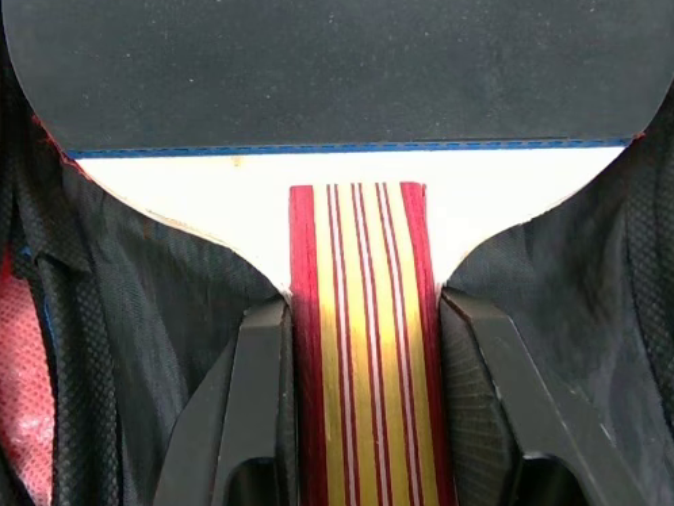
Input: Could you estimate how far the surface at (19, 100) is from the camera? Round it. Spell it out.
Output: Eleven centimetres
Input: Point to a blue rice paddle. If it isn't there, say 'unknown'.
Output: unknown
